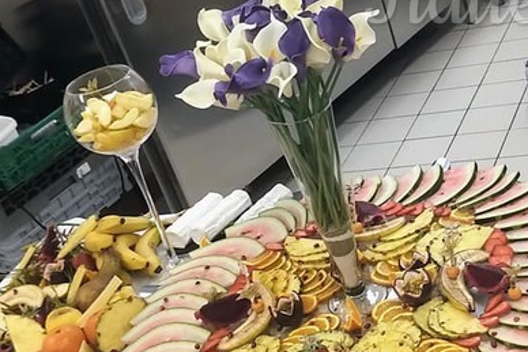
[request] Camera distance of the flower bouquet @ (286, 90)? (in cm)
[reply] around 180.9 cm
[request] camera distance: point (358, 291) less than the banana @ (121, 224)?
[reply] yes
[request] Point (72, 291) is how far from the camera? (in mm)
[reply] around 2314 mm
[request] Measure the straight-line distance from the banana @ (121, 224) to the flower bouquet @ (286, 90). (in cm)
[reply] around 75.0 cm
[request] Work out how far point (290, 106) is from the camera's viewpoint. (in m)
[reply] around 1.851 m
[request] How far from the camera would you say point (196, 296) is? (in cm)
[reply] around 216.8 cm
